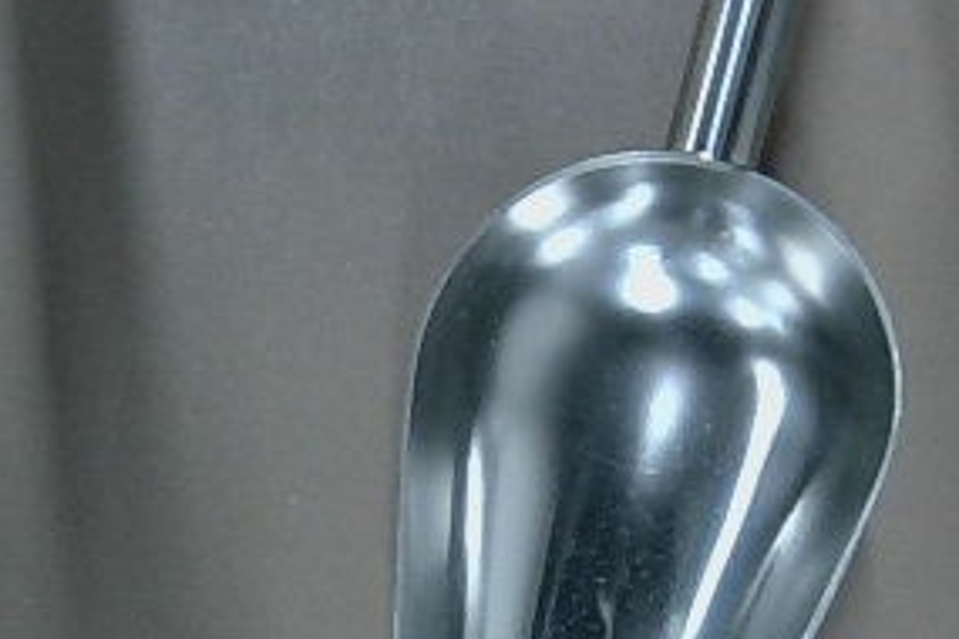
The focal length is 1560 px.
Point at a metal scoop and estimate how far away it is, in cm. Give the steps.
Position in the image: (634, 543)
Edges: (457, 262), (890, 324)
Apparent size = sqrt((890 - 457)**2 + (324 - 262)**2) = 437 px
Real size ~ 8.6 cm
Distance from the camera = focal length * real size / apparent size = 1560 * 8.6 / 437 = 30.7 cm
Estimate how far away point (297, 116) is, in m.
0.349
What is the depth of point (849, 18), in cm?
35.0
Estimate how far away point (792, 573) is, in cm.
31.6
